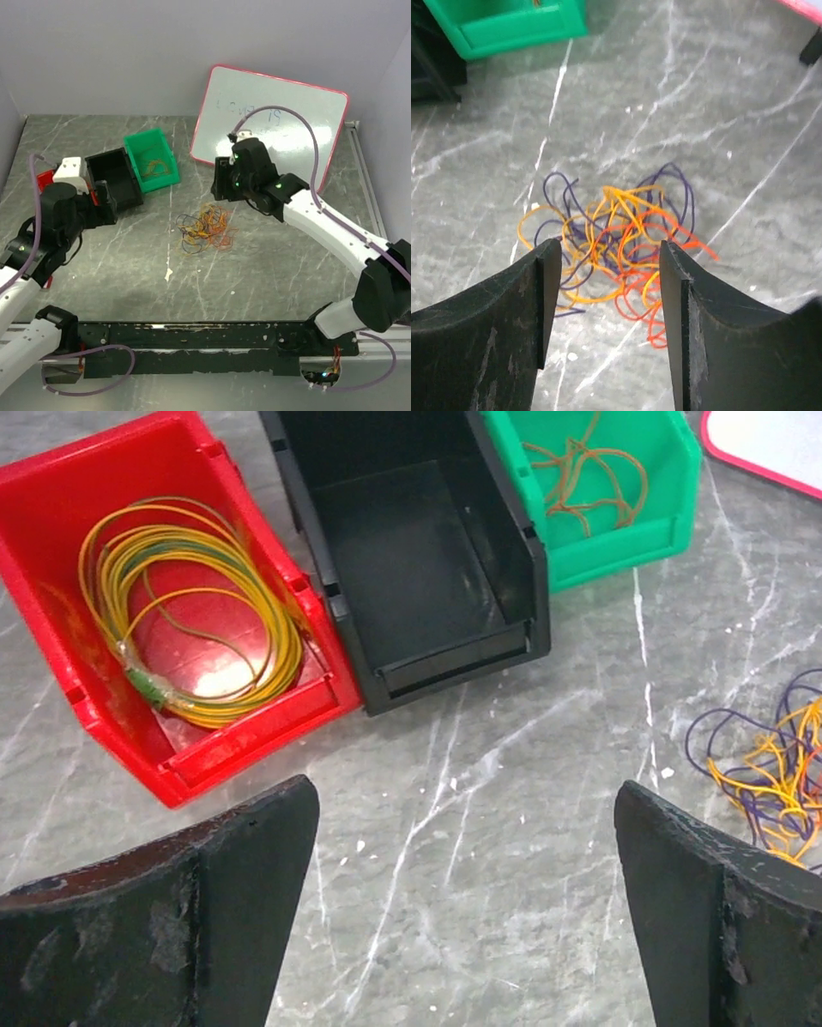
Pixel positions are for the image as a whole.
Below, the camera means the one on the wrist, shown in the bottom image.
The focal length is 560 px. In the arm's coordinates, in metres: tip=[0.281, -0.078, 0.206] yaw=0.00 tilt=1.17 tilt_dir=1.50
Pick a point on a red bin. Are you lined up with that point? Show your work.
Red bin: pixel (21, 514)
Spot straight below the gripper: (418, 837)
Offset right in the picture ~ -0.213 m
Offset up in the picture ~ 0.152 m
Picture right, in the arm's axes = (cos(yaw), sin(yaw)) = (cos(0.00), sin(0.00)) = (1.000, 0.000)
Picture up, in the arm's axes = (-sin(yaw), cos(yaw)) = (0.000, 1.000)
Move = offset right * picture right + offset up * picture up = -0.213 * (1.000, 0.000) + 0.152 * (0.000, 1.000) = (-0.213, 0.152) m
Goal = tip + move = (0.281, -0.078) + (-0.213, 0.152) = (0.068, 0.074) m
Distance to move = sqrt((-0.213)**2 + 0.152**2) = 0.262 m
Lined up (within 0.02 m)? 0.262 >= 0.02, so no
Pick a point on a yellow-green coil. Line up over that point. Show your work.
Yellow-green coil: pixel (195, 603)
Spot straight below the gripper: (418, 837)
Offset right in the picture ~ -0.146 m
Offset up in the picture ~ 0.138 m
Picture right, in the arm's axes = (cos(yaw), sin(yaw)) = (cos(0.00), sin(0.00)) = (1.000, 0.000)
Picture up, in the arm's axes = (-sin(yaw), cos(yaw)) = (0.000, 1.000)
Move = offset right * picture right + offset up * picture up = -0.146 * (1.000, 0.000) + 0.138 * (0.000, 1.000) = (-0.146, 0.138) m
Goal = tip + move = (0.281, -0.078) + (-0.146, 0.138) = (0.135, 0.060) m
Distance to move = sqrt((-0.146)**2 + 0.138**2) = 0.201 m
Already lined up (within 0.02 m)? 0.201 >= 0.02, so no
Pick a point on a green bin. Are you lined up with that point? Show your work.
Green bin: pixel (613, 540)
Spot straight below the gripper: (418, 837)
Offset right in the picture ~ 0.113 m
Offset up in the picture ~ 0.187 m
Picture right, in the arm's axes = (cos(yaw), sin(yaw)) = (cos(0.00), sin(0.00)) = (1.000, 0.000)
Picture up, in the arm's axes = (-sin(yaw), cos(yaw)) = (0.000, 1.000)
Move = offset right * picture right + offset up * picture up = 0.113 * (1.000, 0.000) + 0.187 * (0.000, 1.000) = (0.113, 0.187) m
Goal = tip + move = (0.281, -0.078) + (0.113, 0.187) = (0.394, 0.109) m
Distance to move = sqrt(0.113**2 + 0.187**2) = 0.218 m
Lined up (within 0.02 m)? 0.218 >= 0.02, so no
